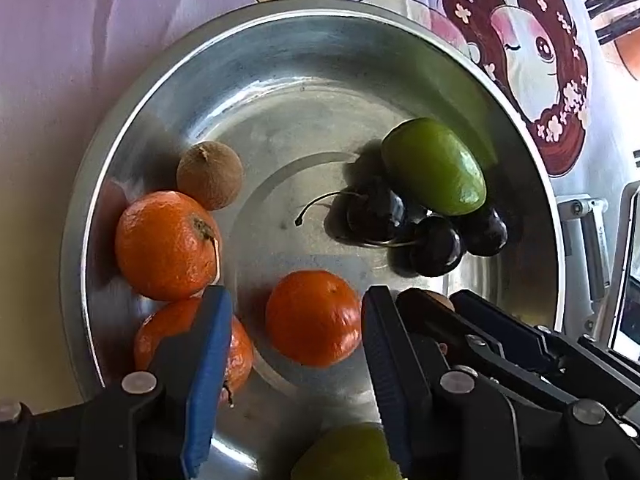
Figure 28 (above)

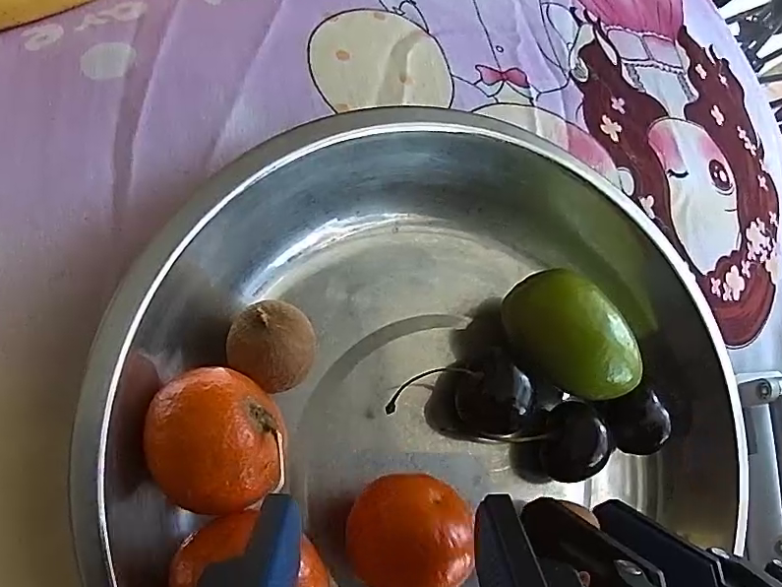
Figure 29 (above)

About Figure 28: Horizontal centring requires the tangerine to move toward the right.
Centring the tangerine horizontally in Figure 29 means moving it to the right.
